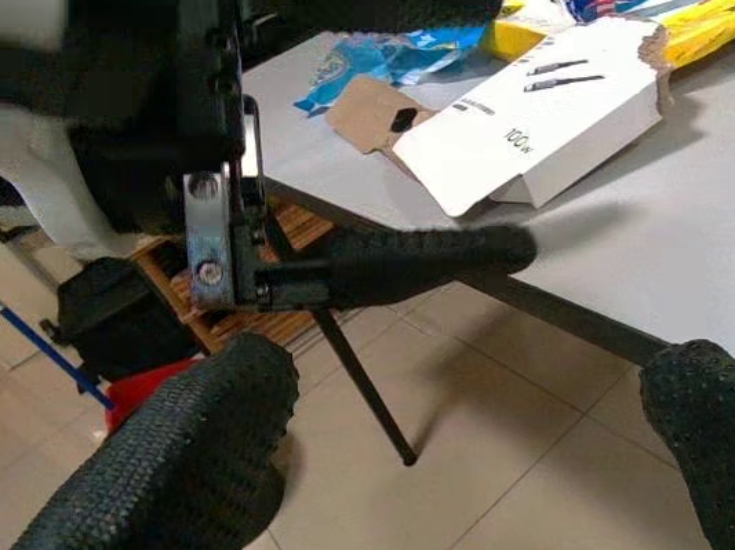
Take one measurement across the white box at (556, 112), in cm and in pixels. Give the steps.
True size ≈ 11.5 cm
Edge pixels: (435, 195), (663, 40)
Size in the image = √((663 - 435)² + (195 - 40)²) = 276 px
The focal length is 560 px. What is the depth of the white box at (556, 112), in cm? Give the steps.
Distance = focal length · true size / size in the image = 560 · 11.5 / 276 = 23.3 cm
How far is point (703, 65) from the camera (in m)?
0.28
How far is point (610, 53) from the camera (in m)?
0.24
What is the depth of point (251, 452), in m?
0.08
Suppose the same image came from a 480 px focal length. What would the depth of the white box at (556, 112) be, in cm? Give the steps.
Distance = focal length · true size / size in the image = 480 · 11.5 / 276 = 20.0 cm
